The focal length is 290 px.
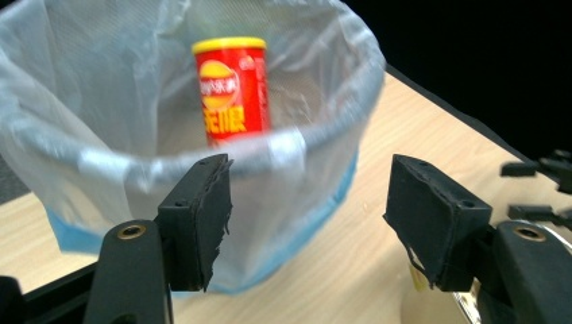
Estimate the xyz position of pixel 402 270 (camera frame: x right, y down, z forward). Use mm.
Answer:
(155, 143, 381)

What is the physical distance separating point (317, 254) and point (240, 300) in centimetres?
11.2

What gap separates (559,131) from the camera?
0.983 meters

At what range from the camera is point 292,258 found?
14.93 inches

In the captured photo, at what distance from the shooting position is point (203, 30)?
27.9cm

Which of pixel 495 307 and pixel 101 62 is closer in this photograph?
pixel 495 307

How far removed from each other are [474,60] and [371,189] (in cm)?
92.5

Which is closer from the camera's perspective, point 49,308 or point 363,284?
point 49,308

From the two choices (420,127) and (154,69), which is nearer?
(154,69)

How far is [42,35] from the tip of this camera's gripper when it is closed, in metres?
0.226

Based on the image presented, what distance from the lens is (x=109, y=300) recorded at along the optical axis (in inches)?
1.94

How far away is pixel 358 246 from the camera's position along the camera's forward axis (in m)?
0.398

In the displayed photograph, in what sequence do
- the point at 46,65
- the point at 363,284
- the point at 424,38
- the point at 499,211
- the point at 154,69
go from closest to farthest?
the point at 46,65
the point at 154,69
the point at 363,284
the point at 499,211
the point at 424,38

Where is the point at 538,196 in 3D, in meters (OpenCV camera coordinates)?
(0.422, 0.058, 0.480)

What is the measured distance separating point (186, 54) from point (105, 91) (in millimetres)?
81

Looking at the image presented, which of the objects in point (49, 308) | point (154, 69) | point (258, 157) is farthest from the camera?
point (154, 69)

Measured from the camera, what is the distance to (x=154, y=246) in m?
0.062

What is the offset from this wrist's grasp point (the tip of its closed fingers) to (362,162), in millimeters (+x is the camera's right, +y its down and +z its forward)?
(120, -5, 381)

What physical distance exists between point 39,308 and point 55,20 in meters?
0.236

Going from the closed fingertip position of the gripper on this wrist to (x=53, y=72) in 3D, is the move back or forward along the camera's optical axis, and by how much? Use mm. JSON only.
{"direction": "forward", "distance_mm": 103}

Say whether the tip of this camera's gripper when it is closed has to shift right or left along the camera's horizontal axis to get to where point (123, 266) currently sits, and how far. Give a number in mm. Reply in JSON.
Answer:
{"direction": "left", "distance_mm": 42}

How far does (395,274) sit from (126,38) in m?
0.401

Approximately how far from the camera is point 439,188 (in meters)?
0.078

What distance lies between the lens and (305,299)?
1.149ft

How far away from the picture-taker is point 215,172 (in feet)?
0.290

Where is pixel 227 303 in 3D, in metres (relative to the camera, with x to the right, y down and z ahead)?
(-0.067, 0.165, 0.339)
